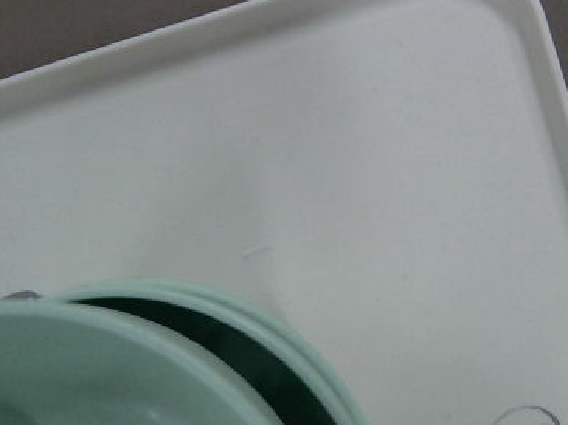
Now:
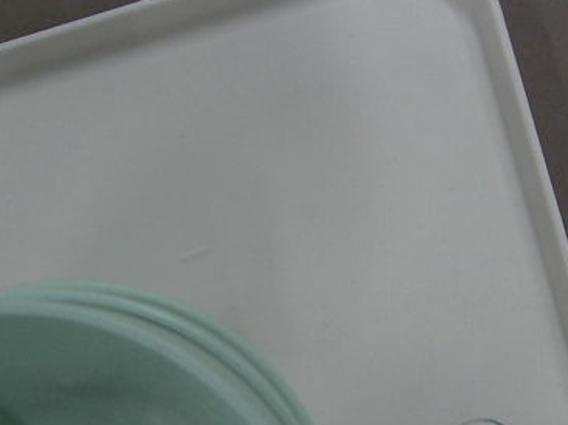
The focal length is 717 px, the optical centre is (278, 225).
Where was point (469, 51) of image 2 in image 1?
[514, 58]
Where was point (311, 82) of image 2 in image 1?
[363, 89]
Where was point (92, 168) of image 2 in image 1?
[157, 171]
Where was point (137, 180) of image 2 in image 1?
[199, 183]
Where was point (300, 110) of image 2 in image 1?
[353, 115]
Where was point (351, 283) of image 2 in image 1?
[402, 278]
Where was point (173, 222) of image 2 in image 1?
[233, 222]
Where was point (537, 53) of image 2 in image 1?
out of view
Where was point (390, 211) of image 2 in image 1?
[439, 210]
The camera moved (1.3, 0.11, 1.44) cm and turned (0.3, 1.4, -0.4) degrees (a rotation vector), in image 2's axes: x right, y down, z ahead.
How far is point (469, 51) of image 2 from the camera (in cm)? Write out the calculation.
Same point in image 1: (514, 58)
Lens distortion: small
Corrected for the turn = (514, 58) rotated by (-0.3, -1.4, 0.4) degrees = (496, 65)
Shift in x = 496 - 469 = 27 px
Pixels from centre = 496 - 278 = 218 px
Depth = (focal length × move right - pixels from centre × move ahead) / shift = (717 × 1.3 - 218 × 1.44) / 27 = (932.1 - 313.92) / 27 = 618.18 / 27 = 22.9 cm
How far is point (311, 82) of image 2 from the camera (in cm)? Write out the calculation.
Same point in image 1: (363, 89)
Lens distortion: small
Corrected for the turn = (363, 89) rotated by (-0.3, -1.4, 0.4) degrees = (346, 94)
Shift in x = 346 - 311 = 35 px
Pixels from centre = 346 - 278 = 68 px
Depth = (focal length × move right - pixels from centre × move ahead) / shift = (717 × 1.3 - 68 × 1.44) / 35 = (932.1 - 97.92) / 35 = 834.18 / 35 = 23.8 cm
